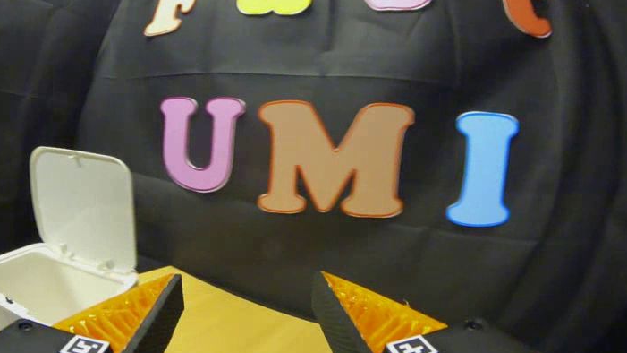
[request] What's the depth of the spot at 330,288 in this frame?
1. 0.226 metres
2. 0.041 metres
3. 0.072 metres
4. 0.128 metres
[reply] 4.
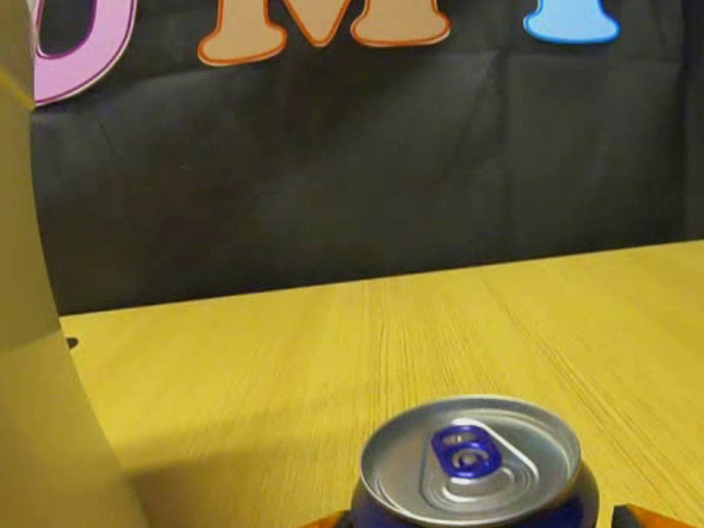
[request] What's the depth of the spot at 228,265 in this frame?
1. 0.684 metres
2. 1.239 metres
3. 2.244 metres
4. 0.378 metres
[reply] 1.
